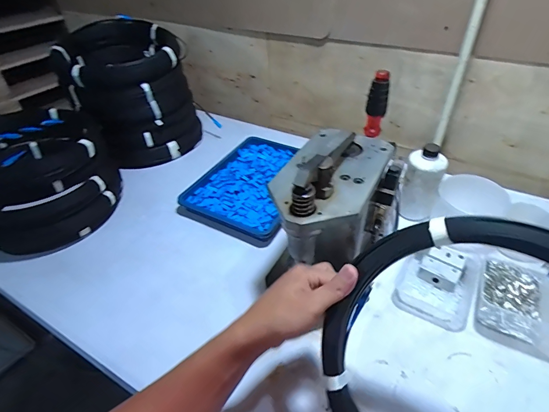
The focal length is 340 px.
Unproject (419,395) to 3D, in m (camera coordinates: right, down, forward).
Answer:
(0.202, 0.263, 0.472)

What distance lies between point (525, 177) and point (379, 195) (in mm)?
556

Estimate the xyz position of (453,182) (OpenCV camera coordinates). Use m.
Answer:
(0.350, -0.047, 0.665)

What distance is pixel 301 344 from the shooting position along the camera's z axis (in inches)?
20.56

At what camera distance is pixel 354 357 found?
1.667ft

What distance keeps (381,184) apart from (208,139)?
22.97 inches

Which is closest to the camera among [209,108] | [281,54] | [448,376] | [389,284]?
[448,376]

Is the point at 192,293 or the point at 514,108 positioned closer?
the point at 192,293

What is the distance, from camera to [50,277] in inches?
25.27

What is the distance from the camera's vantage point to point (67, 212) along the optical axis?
0.632 m

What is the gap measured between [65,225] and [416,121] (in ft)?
2.868

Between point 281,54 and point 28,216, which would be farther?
point 281,54

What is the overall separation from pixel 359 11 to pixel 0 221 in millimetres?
893

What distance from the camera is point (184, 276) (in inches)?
25.39

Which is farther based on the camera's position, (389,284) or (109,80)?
(109,80)

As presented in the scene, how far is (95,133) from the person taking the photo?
2.429ft

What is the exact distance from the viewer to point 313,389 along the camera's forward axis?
1.557ft

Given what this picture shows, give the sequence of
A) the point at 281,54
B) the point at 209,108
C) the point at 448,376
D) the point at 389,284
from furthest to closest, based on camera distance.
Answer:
the point at 209,108 > the point at 281,54 > the point at 389,284 > the point at 448,376

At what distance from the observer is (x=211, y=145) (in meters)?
0.975

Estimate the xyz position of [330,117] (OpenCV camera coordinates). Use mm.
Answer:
(175, -276, 1056)

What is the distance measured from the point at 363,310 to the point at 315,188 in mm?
261

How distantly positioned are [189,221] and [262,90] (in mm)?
575

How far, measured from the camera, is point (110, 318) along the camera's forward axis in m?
0.574
